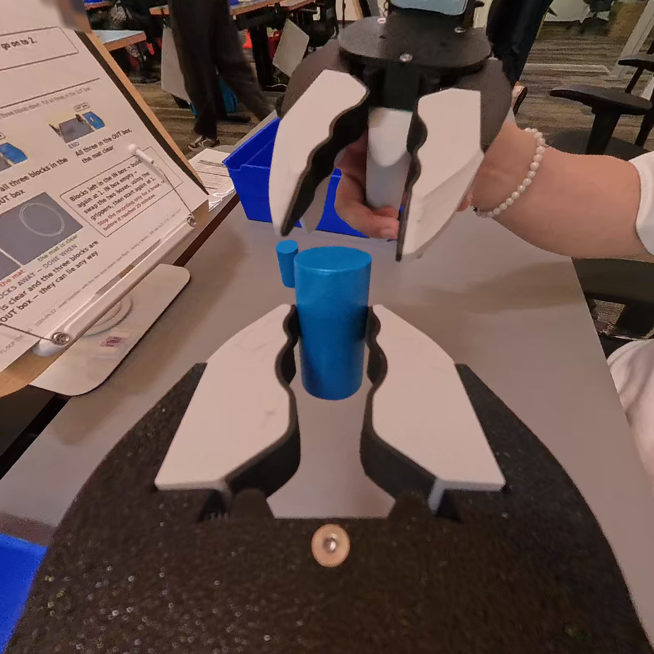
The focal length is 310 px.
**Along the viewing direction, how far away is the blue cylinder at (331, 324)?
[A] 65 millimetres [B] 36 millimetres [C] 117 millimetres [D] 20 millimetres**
[C] 117 millimetres

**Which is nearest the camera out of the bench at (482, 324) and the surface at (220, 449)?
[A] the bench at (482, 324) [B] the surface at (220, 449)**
[B] the surface at (220, 449)

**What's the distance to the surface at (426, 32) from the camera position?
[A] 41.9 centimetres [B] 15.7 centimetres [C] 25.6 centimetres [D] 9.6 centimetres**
[B] 15.7 centimetres

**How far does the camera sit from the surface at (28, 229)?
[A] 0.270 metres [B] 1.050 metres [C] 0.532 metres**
[A] 0.270 metres

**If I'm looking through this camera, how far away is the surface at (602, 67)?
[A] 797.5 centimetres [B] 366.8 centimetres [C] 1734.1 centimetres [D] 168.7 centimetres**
[B] 366.8 centimetres

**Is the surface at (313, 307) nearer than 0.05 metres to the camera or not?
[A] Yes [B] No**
[B] No

